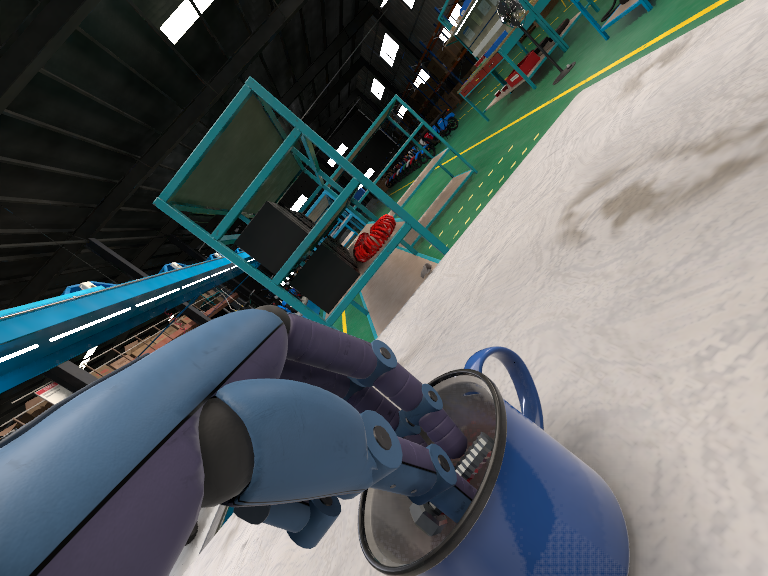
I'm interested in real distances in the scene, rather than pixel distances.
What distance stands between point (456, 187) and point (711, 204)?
515.7 cm

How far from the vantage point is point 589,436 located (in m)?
0.195

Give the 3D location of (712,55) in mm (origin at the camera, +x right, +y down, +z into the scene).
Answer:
(303, -214, 344)

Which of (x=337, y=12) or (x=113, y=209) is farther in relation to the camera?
(x=337, y=12)

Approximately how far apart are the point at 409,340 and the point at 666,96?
37.8 cm

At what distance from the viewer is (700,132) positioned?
285 mm

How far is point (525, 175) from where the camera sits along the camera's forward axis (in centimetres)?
55.5

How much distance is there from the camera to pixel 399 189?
583.92 inches

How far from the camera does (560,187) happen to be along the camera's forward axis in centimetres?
42.7

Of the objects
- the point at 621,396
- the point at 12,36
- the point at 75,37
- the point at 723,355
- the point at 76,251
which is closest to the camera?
the point at 723,355

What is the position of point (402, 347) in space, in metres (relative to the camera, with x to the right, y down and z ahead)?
(0.025, 0.081, 0.505)

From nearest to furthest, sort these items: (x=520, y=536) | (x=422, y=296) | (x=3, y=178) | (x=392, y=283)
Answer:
1. (x=520, y=536)
2. (x=422, y=296)
3. (x=392, y=283)
4. (x=3, y=178)

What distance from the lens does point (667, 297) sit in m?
0.212

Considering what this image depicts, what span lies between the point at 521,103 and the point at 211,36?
36.178 feet

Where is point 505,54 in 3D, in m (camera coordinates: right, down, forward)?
(1.765, -3.392, 5.420)

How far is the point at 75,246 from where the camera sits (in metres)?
13.709

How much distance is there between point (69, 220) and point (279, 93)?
1173.5 centimetres

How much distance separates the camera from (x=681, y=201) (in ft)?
0.830

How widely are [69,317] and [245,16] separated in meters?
13.502

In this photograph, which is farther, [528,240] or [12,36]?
[12,36]

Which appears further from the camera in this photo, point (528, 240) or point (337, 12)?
point (337, 12)

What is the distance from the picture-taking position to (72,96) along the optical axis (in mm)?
9252

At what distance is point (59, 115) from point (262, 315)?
1301.0 centimetres
